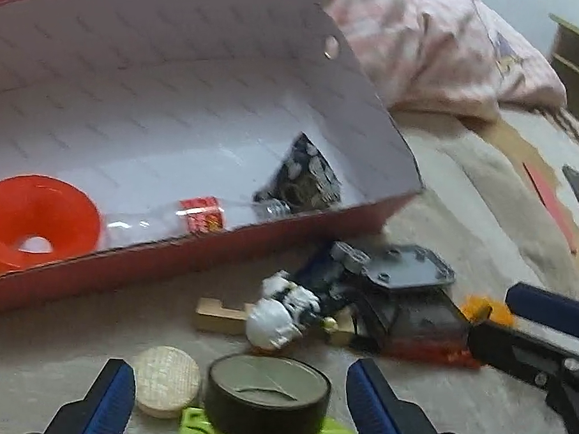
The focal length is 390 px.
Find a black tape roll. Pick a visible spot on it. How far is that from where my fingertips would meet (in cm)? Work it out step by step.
Where the fingertips would meet: pixel (238, 364), depth ~ 13.1 cm
Black tape roll: pixel (268, 398), depth ~ 13.1 cm
Ahead = object depth - fingertip depth = 13.1 - 13.1 = 0.0 cm
Right of the fingertips ~ 1.1 cm
Down from the fingertips ~ 1.3 cm
Total distance = sqrt(ahead**2 + right**2 + down**2) = sqrt(0.0**2 + 1.1**2 + 1.3**2) = 1.7 cm
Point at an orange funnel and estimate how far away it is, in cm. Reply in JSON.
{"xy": [36, 223], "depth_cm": 19.5}
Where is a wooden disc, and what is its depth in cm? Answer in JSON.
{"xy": [166, 382], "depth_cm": 15.5}
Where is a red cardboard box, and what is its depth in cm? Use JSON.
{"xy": [159, 269], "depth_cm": 18.9}
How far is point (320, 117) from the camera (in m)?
0.28
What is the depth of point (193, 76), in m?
0.27
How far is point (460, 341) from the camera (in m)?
0.18
